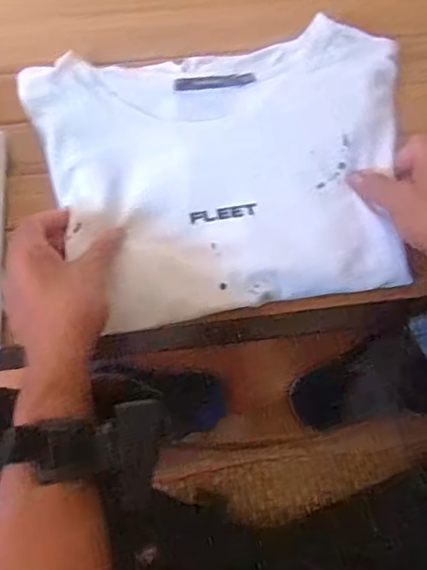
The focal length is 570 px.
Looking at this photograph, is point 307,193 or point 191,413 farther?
point 191,413

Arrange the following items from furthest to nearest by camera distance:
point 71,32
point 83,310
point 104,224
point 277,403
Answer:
point 277,403, point 71,32, point 104,224, point 83,310

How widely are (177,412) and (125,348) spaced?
0.383 ft

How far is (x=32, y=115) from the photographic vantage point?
0.479m

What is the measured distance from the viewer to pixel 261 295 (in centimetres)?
47.1

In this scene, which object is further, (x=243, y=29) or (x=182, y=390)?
(x=182, y=390)

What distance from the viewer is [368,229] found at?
0.483 m

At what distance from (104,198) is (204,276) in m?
0.108

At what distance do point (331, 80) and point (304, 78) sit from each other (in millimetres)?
24

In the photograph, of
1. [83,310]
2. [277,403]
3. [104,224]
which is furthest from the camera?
[277,403]

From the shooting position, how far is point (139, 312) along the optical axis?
1.544 ft

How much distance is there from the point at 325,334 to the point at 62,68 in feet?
1.612

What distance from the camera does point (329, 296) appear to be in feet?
1.599

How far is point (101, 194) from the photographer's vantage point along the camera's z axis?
0.478 metres

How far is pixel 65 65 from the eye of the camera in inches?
19.23

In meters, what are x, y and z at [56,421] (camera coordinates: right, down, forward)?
(-0.101, 0.087, 0.371)

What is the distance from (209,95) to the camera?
49.4 cm

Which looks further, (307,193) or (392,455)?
(392,455)

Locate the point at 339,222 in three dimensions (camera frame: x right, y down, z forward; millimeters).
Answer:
(108, -54, 486)

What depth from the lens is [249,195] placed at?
487mm

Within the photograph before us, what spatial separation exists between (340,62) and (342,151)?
0.271 ft

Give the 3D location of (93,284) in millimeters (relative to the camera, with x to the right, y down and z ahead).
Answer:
(-87, -1, 413)

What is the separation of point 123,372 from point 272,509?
324 mm
